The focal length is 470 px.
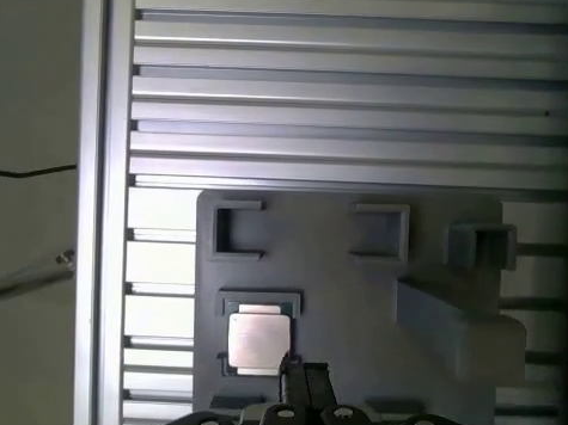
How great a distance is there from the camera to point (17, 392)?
1152 millimetres

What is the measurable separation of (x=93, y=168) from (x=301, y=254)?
163 mm

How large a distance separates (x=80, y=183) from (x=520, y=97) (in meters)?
0.323

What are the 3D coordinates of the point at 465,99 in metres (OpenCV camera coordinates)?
(0.130, -0.081, 0.346)

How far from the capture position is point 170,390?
0.338 meters

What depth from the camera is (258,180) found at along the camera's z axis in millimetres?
345

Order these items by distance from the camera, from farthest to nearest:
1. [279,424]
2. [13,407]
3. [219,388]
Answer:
[13,407], [219,388], [279,424]

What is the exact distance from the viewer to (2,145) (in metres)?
1.165

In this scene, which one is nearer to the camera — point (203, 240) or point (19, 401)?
point (203, 240)

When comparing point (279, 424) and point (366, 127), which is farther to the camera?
point (366, 127)

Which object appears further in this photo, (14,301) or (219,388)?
(14,301)

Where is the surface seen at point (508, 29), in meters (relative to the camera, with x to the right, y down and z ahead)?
(0.160, -0.131, 0.347)

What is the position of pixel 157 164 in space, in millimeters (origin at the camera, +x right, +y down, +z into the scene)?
(-92, -35, 342)

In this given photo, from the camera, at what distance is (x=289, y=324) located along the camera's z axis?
320 mm

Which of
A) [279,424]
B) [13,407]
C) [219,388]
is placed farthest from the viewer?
[13,407]

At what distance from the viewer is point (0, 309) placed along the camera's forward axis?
1154mm

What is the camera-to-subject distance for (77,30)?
1.175m

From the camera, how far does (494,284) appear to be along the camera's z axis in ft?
1.113

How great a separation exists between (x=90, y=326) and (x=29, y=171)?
98.3 cm

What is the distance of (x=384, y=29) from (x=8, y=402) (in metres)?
1.278

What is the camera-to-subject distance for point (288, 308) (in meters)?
0.324

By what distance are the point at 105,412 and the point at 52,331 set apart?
3.106 feet

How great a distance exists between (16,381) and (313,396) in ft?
4.221
